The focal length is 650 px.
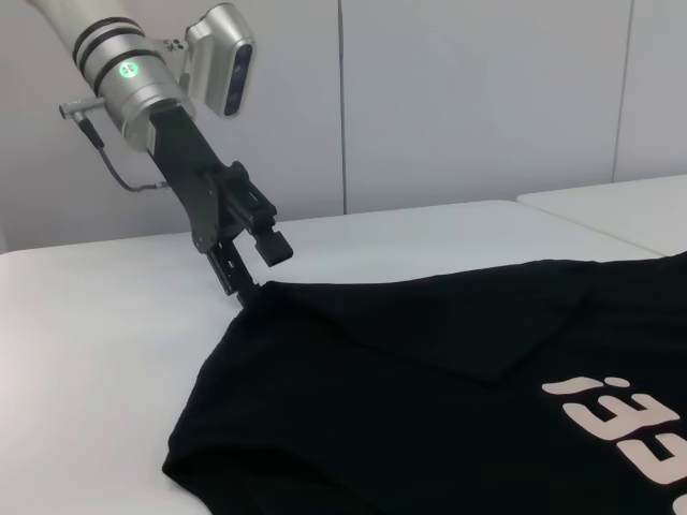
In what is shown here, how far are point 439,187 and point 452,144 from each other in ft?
0.193

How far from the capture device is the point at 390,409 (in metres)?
0.356

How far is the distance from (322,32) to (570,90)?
347 millimetres

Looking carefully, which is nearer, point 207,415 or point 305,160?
point 207,415

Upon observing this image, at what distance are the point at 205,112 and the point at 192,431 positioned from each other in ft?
1.666

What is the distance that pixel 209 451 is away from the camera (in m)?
0.315

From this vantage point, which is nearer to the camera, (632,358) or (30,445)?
(30,445)

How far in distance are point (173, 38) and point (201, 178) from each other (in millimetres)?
336

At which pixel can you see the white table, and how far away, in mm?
(98, 355), 430 mm

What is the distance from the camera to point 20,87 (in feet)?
2.264

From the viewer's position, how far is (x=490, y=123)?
863 mm

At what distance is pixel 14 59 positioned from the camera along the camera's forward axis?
0.679m

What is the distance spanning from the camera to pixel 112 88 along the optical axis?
0.466 m

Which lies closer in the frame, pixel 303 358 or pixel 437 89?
pixel 303 358

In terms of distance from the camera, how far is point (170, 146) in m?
0.464

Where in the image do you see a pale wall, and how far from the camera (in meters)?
(472, 97), 0.843 meters

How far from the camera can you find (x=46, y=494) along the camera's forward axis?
0.297 meters

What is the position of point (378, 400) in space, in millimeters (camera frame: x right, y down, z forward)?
(16, 80, 365)

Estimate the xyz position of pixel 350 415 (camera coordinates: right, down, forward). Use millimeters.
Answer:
(0, 84, 350)
